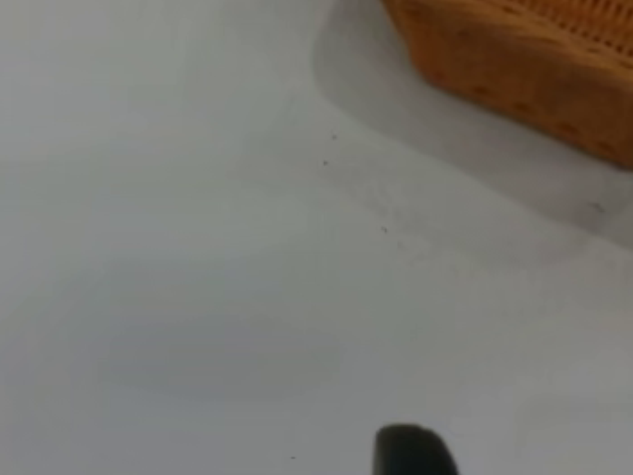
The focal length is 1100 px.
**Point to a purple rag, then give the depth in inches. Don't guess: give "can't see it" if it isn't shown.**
can't see it

**What distance separates the basket at pixel <549, 60> from the camera? Don't guess: give "can't see it" if it isn't shown.**
17.2 in.

